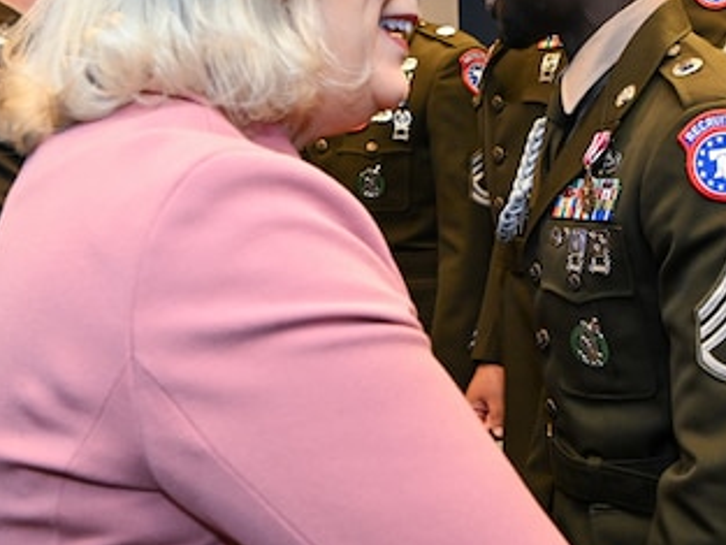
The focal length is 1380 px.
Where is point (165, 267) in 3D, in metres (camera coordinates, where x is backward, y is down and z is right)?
(-0.87, 0.00, -0.12)

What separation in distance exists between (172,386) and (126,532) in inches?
4.7

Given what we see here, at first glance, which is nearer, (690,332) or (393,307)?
(393,307)

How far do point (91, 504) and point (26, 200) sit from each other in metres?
0.22

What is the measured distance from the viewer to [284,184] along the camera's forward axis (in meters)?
0.90

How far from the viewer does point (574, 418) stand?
180 centimetres

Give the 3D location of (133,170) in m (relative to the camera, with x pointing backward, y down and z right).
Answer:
(-0.92, -0.07, -0.15)

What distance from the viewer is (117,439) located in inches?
35.4

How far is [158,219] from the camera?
2.89 ft

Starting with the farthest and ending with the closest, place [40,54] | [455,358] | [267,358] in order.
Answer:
[455,358] > [40,54] > [267,358]

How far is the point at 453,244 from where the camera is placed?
3001mm

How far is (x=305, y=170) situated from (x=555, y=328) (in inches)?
37.6

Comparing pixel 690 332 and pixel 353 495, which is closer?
pixel 353 495

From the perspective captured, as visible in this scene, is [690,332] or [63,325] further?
[690,332]

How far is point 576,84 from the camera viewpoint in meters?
1.89

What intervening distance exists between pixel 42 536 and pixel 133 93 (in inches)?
12.1

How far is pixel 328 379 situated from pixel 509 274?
1.52m

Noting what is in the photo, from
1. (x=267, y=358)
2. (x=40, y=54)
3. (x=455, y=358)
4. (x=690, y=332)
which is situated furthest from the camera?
(x=455, y=358)

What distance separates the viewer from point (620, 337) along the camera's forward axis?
1694 millimetres

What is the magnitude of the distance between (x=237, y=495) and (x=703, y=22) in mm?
2133

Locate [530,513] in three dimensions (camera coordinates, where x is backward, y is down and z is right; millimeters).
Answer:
(-899, 157, 109)

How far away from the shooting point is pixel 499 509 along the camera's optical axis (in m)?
0.88

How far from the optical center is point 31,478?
0.95 m
